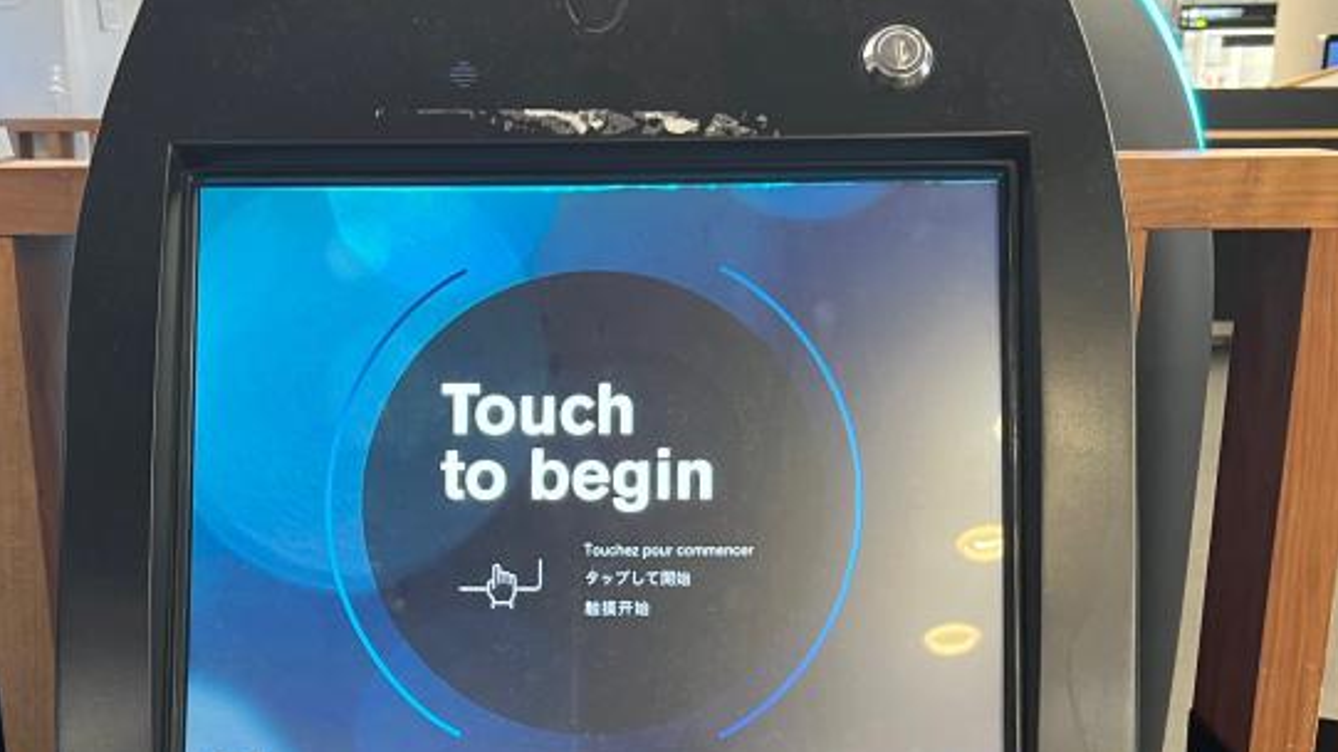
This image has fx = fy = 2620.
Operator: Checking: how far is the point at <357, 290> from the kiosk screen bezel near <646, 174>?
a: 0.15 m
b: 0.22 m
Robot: a
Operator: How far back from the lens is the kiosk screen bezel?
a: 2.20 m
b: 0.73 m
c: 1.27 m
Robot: c
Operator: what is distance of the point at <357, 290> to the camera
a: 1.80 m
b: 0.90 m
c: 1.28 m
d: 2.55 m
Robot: c
